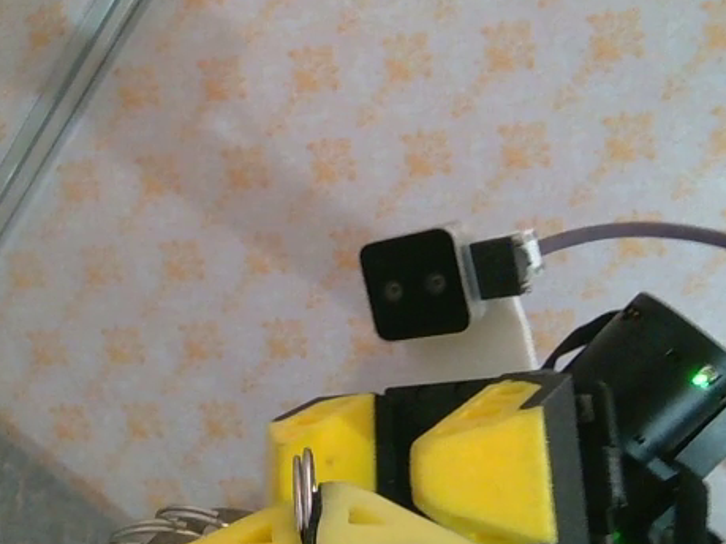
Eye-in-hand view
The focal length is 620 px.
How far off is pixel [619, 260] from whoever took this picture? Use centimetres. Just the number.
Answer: 63.8
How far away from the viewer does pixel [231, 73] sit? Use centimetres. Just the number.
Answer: 63.2
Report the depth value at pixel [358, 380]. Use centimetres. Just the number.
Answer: 67.6
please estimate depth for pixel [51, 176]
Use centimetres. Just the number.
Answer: 65.9
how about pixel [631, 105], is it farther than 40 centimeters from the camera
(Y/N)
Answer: Y
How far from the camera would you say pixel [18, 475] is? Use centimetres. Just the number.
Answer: 62.9
